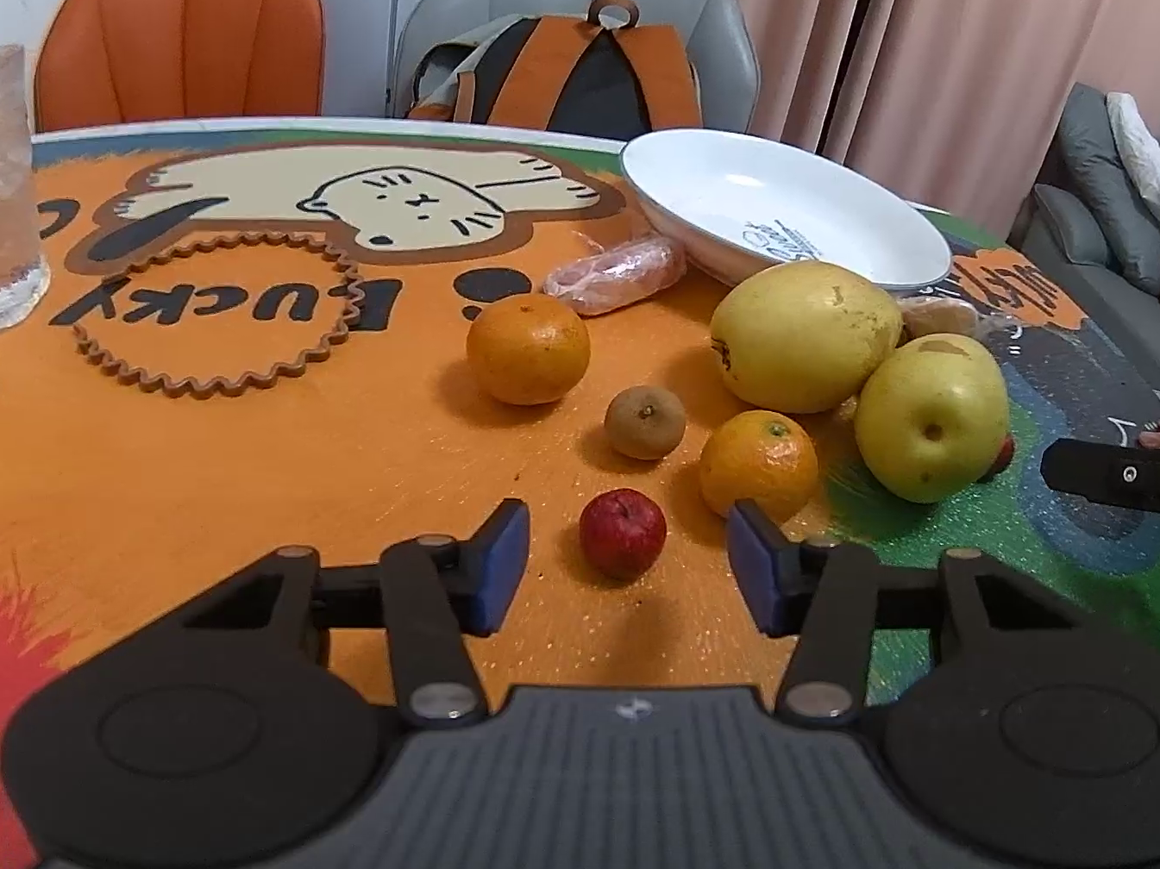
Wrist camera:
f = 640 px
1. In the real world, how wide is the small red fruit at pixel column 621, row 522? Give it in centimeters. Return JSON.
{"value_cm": 2.6}
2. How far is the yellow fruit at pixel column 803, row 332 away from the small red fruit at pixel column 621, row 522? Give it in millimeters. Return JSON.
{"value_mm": 98}
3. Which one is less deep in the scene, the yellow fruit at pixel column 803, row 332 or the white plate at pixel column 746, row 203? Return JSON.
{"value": "yellow fruit"}
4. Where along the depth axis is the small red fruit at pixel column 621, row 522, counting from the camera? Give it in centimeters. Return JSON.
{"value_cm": 18.0}
